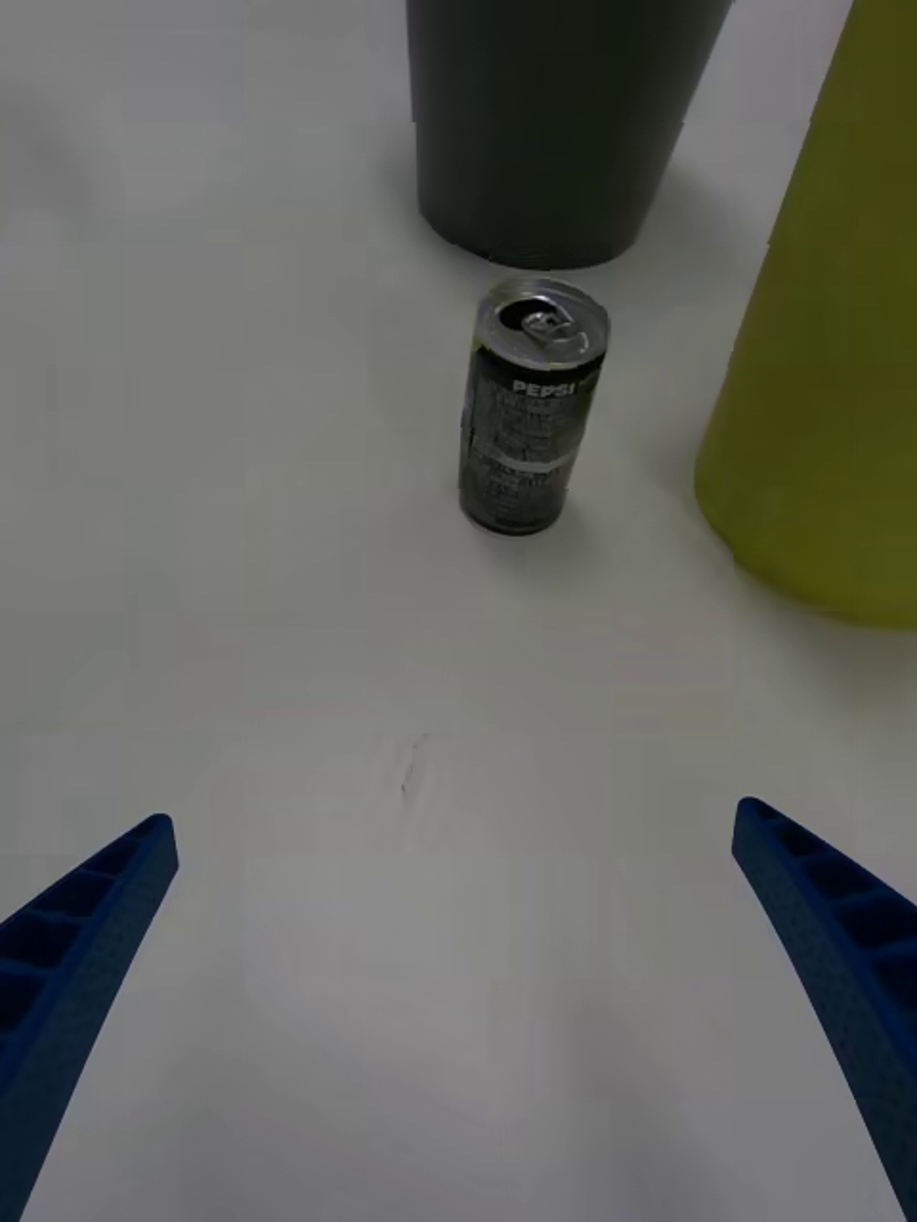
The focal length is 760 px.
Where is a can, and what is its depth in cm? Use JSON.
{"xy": [535, 363], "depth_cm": 27.0}
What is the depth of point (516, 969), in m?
0.251
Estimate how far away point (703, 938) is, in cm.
26.3
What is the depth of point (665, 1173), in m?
0.224
